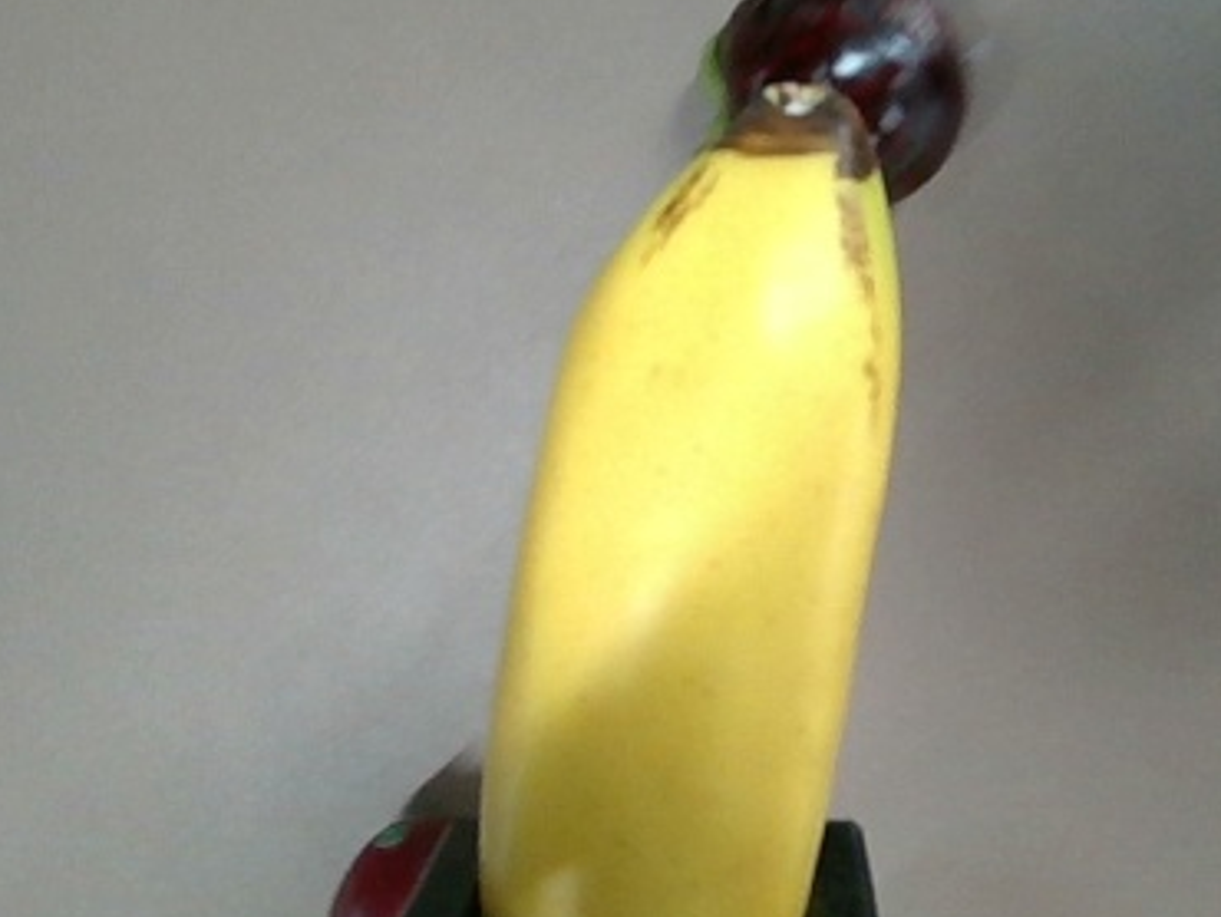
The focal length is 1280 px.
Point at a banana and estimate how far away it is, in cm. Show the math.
Pixel: (694, 569)
Edge pixels: (511, 632), (851, 681)
Apparent size = √((851 - 511)² + (681 - 632)²) = 344 px
Real size ≈ 3.5 cm
Depth = focal length × real size / apparent size = 1280 × 3.5 / 344 = 13.0 cm
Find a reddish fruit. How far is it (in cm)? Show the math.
Pixel: (846, 24)
Edge pixels: (736, 7), (960, 121)
Apparent size = √((960 - 736)² + (121 - 7)²) = 251 px
Real size ≈ 5.9 cm
Depth = focal length × real size / apparent size = 1280 × 5.9 / 251 = 30.1 cm
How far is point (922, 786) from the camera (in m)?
0.375
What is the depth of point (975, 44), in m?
0.334
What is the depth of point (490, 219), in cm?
35.7
